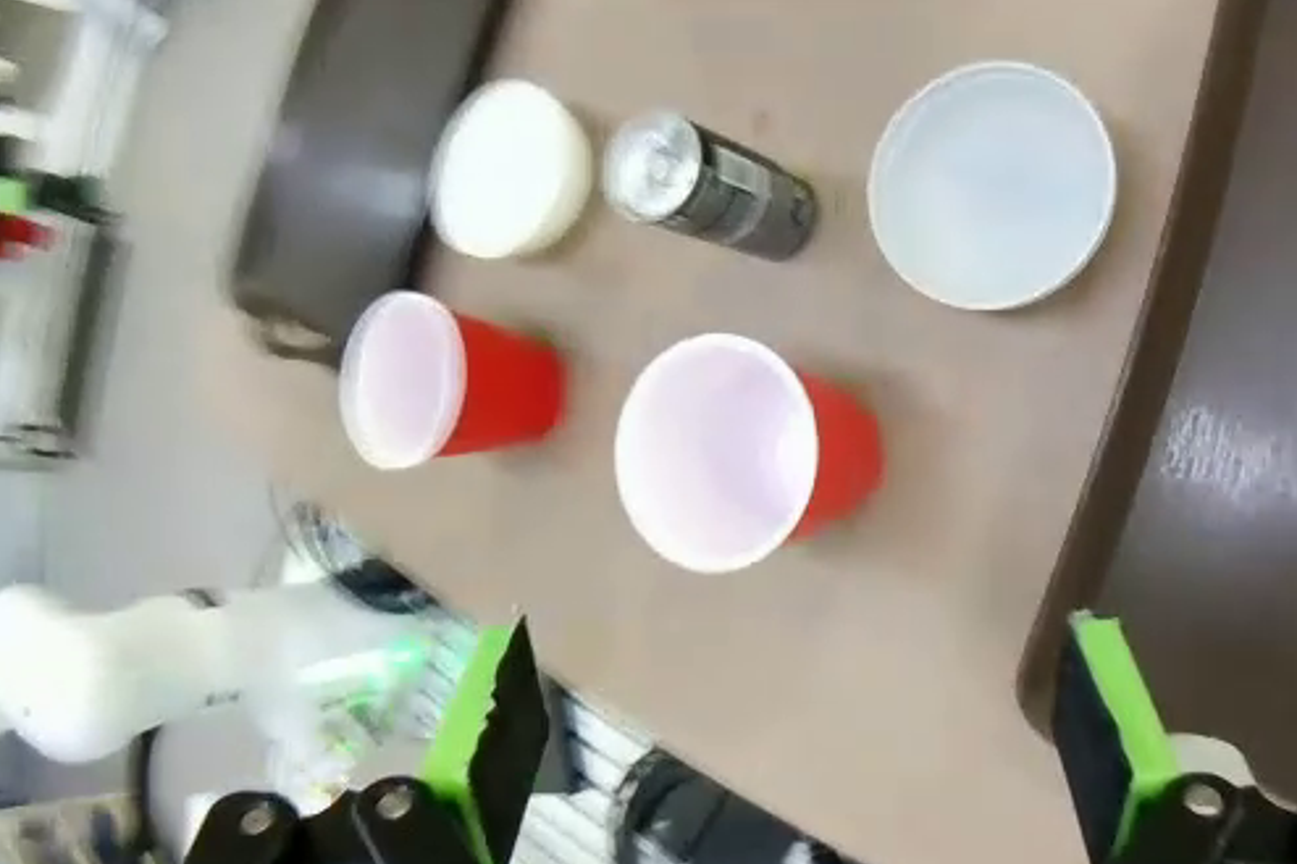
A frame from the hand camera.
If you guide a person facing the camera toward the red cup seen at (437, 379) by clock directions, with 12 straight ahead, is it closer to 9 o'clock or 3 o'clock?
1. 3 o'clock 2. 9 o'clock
1

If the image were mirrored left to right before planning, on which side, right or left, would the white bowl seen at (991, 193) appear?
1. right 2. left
2

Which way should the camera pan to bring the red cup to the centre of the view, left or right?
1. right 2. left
2

